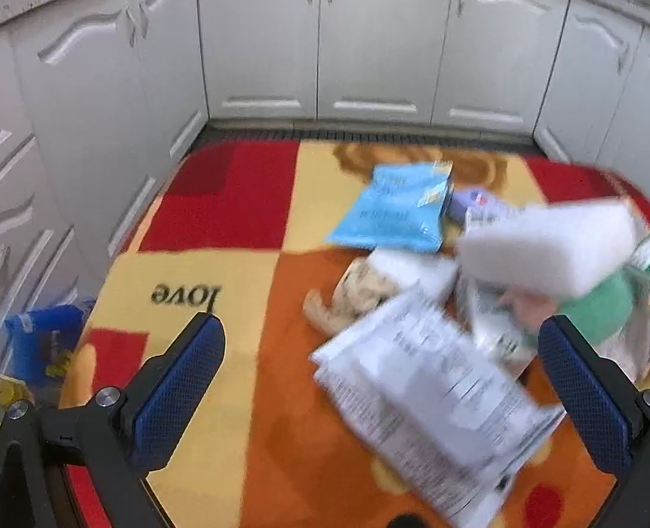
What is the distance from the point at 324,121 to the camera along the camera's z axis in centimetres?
140.7

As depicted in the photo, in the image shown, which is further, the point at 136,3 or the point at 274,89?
the point at 274,89

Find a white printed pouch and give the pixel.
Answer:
[436, 402]

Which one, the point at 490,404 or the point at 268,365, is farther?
the point at 268,365

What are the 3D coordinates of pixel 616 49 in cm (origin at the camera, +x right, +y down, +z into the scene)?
(85.2, -62.3, 72.0)

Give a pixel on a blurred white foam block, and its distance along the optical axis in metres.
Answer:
(551, 246), 0.132 metres

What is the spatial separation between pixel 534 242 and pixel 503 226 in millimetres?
28

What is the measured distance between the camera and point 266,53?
120.6cm

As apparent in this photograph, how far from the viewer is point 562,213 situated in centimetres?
15.0

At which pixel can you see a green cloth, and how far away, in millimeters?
(599,310), 153 millimeters

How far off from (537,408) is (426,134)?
4.680 ft

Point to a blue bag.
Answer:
[46, 336]

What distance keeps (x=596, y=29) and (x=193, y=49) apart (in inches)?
55.27

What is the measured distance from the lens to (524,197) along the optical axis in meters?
0.338

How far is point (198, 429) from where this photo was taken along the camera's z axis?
0.198 metres

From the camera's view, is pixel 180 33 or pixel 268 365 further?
pixel 180 33

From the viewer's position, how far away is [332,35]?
3.750 feet

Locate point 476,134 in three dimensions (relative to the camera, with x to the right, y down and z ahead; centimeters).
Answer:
(61.9, -53.0, 138.9)

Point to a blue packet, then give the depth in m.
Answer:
(395, 215), 0.258 m

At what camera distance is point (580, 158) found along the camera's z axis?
102.4 centimetres

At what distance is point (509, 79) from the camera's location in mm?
1188

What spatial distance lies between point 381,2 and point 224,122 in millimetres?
779
